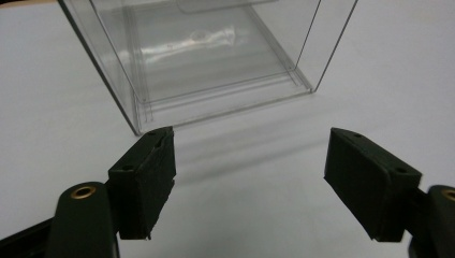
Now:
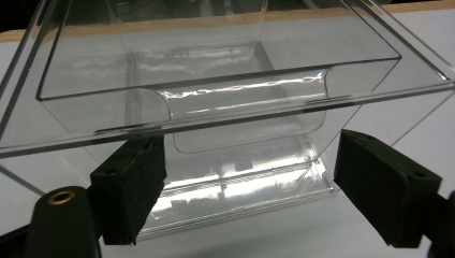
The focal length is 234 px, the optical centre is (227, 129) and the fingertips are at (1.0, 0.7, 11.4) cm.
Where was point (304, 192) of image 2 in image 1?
[287, 94]
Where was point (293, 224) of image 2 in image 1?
[279, 116]
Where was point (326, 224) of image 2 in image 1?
[307, 115]
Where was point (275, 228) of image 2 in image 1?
[265, 119]
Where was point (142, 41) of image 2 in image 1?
out of view
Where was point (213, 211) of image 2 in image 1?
[212, 110]
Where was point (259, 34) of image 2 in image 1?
out of view
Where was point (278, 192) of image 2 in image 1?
[265, 95]
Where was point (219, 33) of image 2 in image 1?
out of view
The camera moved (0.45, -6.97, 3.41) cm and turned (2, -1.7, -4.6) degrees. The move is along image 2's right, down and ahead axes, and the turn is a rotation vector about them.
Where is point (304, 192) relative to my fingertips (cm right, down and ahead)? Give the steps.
In image 1: (287, 94)
Lens distortion: small
With the camera's turn undone = (287, 94) rotated by (-2, 1.7, 4.6) degrees = (296, 107)
Shift in y = 107 - 192 = -85 px
Pixels from centre = 107 - 129 = -22 px
Depth = (focal length * move down - pixels from centre * move ahead) / shift = (234 * (-6.97) - (-22) * 3.41) / (-85) = (-1630.98 - (-75.02)) / (-85) = -1555.96 / (-85) = 18.3 cm
Right of the camera = (x - centre x) * depth / focal length = (304 - 227) * 18.3 / 234 = 6.0 cm
Down from the camera = (y - centre y) * depth / focal length = (192 - 129) * 18.3 / 234 = 4.9 cm
Offset = (right, down, depth) - fingertips = (6.0, 4.9, 18.3) - (1.0, 0.7, 11.4) = (5.0, 4.2, 6.9) cm
Between the fingers? no
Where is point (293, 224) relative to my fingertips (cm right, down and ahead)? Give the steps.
In image 1: (279, 116)
Lens distortion: small
With the camera's turn undone = (279, 116) rotated by (-2, 1.7, 4.6) degrees = (287, 129)
Shift in y = 129 - 224 = -95 px
Pixels from centre = 129 - 129 = 0 px
Depth = (focal length * move down - pixels from centre * move ahead) / shift = (234 * (-6.97) - 0 * 3.41) / (-95) = (-1630.98 - 0) / (-95) = -1630.98 / (-95) = 17.2 cm
Right of the camera = (x - centre x) * depth / focal length = (293 - 227) * 17.2 / 234 = 4.9 cm
Down from the camera = (y - centre y) * depth / focal length = (224 - 129) * 17.2 / 234 = 7.0 cm
Offset = (right, down, depth) - fingertips = (4.9, 7.0, 17.2) - (1.0, 0.7, 11.4) = (3.9, 6.3, 5.8) cm
Between the fingers? no
